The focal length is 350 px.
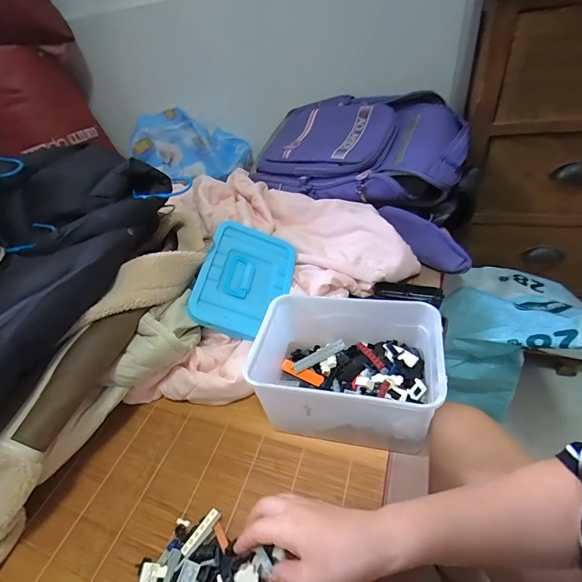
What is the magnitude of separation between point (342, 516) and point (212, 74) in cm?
120.6

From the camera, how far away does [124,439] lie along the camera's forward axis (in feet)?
1.556

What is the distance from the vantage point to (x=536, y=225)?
0.684 metres

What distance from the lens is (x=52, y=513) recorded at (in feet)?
1.380

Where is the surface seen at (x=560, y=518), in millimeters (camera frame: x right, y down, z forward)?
(219, 184, 286)

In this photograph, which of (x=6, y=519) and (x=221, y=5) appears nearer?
(x=6, y=519)

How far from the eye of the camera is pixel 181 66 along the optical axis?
1.116m

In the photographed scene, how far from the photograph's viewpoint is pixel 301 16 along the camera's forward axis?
705mm

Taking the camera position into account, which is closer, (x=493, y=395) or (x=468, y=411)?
(x=468, y=411)

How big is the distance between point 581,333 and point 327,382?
0.356 m

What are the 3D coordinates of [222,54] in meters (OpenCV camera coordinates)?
(-0.195, -0.675, 1.003)

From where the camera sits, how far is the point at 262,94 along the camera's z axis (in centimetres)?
107.6

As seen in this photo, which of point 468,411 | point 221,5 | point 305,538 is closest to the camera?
point 305,538

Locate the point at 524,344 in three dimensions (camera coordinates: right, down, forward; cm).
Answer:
(34.8, 7.9, 52.4)

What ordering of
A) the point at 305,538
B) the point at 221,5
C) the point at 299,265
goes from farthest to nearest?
the point at 221,5 → the point at 299,265 → the point at 305,538

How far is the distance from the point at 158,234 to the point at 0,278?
247mm

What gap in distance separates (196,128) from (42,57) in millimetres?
433

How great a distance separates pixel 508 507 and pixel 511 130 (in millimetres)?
572

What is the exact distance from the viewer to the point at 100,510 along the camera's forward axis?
1.356 ft

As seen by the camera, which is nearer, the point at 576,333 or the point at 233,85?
the point at 576,333

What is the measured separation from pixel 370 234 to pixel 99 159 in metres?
0.492

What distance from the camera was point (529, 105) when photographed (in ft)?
1.812

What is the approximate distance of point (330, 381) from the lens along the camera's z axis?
1.485ft
